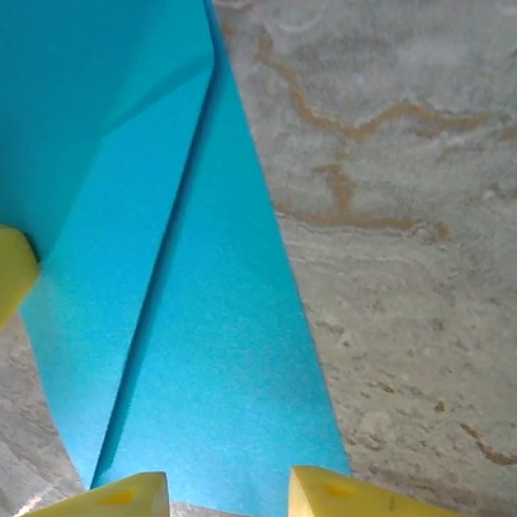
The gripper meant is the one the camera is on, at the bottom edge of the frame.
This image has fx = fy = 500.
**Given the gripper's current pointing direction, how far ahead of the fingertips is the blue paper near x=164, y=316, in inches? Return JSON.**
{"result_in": 1.4}

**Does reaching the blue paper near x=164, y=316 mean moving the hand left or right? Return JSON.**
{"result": "left"}

